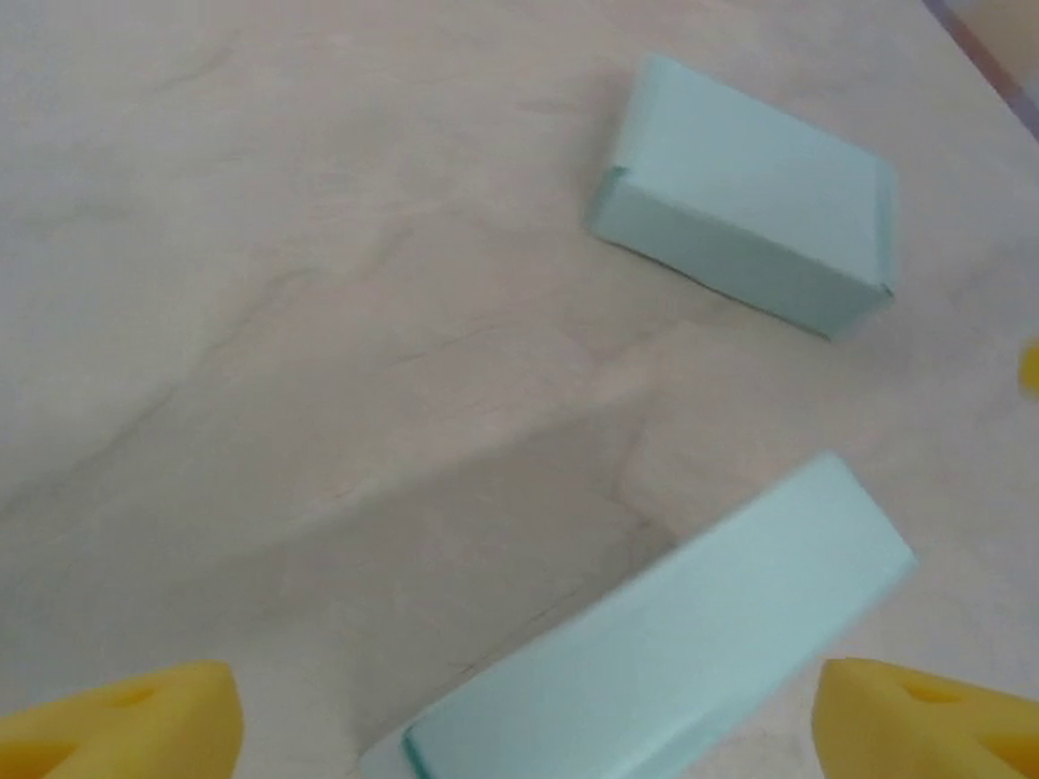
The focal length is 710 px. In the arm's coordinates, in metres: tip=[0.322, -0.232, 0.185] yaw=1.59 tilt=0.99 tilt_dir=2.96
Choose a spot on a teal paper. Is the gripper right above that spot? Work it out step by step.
Teal paper: at (738, 196)
Going straight down, the gripper lands at: (431, 742)
Gap right in the picture ≈ 0.149 m
Gap up in the picture ≈ 0.257 m
Picture right, in the arm's axes = (cos(yaw), sin(yaw)) = (cos(1.59), sin(1.59)) = (-0.019, 1.000)
Picture up, in the arm's axes = (-sin(yaw), cos(yaw)) = (-1.000, -0.019)
Move = gap right × picture right + gap up × picture up = 0.149 × (-0.019, 1.000) + 0.257 × (-1.000, -0.019) = (-0.260, 0.144) m
Goal = tip + move = (0.322, -0.232) + (-0.260, 0.144) = (0.062, -0.088) m
Distance to move = √((-0.260)² + 0.144²) = 0.297 m
Lined up (within 0.02 m)? 0.297 ≥ 0.02, so no
